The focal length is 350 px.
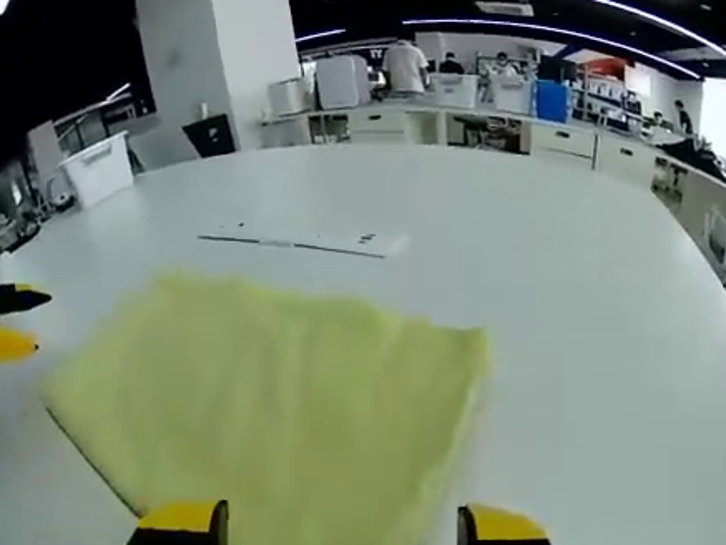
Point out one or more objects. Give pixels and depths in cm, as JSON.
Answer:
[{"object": "strip", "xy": [298, 241], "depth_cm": 40.9}]

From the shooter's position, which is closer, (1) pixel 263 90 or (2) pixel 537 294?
(2) pixel 537 294

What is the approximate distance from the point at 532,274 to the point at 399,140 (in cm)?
208.3

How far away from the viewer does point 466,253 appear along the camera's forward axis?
35.2 cm

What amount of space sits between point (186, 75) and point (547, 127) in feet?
8.981

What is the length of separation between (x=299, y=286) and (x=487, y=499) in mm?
240

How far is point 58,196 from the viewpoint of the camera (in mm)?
1242

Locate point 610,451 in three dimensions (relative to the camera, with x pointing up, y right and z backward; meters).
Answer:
(-0.094, 0.150, -0.149)

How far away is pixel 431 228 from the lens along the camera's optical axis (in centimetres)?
41.1

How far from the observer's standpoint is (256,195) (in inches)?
24.14

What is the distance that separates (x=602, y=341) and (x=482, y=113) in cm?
199.9

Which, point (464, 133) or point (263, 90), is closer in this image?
point (263, 90)

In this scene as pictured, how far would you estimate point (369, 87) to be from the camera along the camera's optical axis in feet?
7.798

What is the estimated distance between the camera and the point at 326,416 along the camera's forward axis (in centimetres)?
18.8

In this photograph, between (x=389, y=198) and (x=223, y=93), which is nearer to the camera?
(x=389, y=198)

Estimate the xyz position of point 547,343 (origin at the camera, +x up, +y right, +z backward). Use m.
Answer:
(-0.046, 0.139, -0.233)

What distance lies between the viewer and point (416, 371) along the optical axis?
21.3 centimetres

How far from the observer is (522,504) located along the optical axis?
13.4cm
